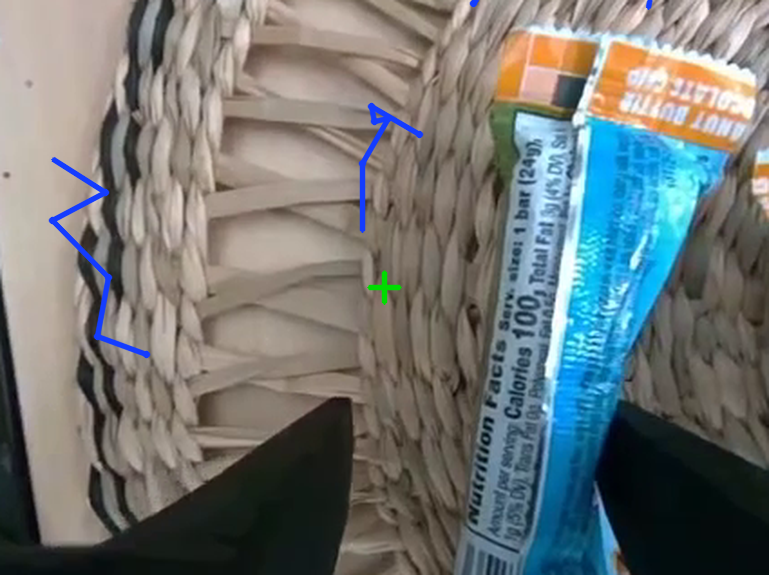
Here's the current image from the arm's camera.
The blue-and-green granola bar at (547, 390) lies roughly 2.0 centimetres from the fingertips.
